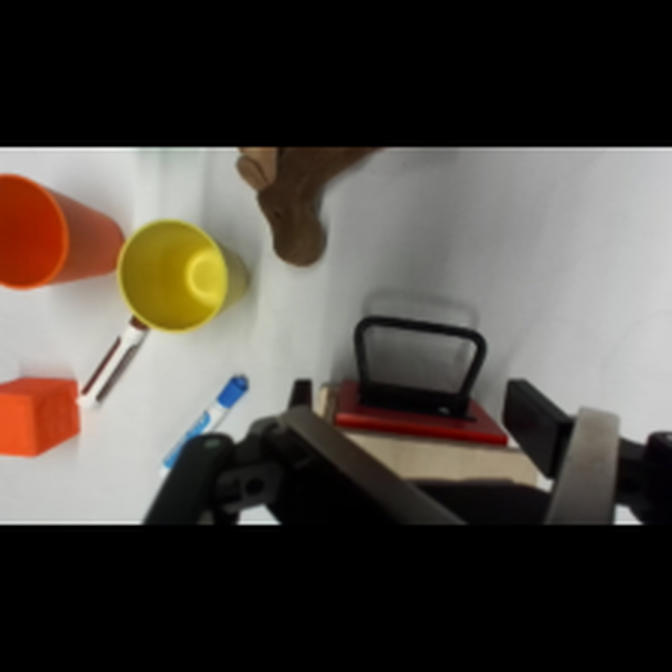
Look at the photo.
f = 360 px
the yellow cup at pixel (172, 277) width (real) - 9.4 centimeters
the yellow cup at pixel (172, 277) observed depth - 31.3 centimeters
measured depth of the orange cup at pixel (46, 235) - 31.4 centimeters
